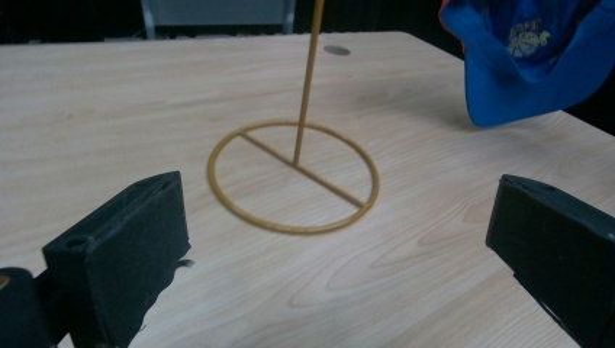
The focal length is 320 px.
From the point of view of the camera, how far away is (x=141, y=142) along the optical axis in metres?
0.30

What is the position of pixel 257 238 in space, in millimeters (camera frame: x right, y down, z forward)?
(-38, 48, 235)

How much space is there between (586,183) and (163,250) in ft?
1.46

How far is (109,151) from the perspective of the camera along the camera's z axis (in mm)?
286

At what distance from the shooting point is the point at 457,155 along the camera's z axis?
360 millimetres

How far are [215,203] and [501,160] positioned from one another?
12.76 inches

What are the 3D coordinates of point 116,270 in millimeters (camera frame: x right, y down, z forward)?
(-37, 19, 61)

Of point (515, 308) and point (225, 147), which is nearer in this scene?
point (515, 308)

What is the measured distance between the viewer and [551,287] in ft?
0.24

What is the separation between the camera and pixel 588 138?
0.44m

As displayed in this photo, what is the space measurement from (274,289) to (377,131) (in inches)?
9.39

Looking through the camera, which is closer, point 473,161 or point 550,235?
point 550,235

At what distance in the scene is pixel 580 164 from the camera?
384 mm

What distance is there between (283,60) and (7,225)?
0.40m

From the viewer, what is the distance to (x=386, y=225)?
0.862ft

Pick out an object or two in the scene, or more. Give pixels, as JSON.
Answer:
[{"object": "gold wire stand", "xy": [295, 177]}]

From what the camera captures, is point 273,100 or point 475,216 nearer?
point 475,216

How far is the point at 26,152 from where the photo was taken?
10.68 inches
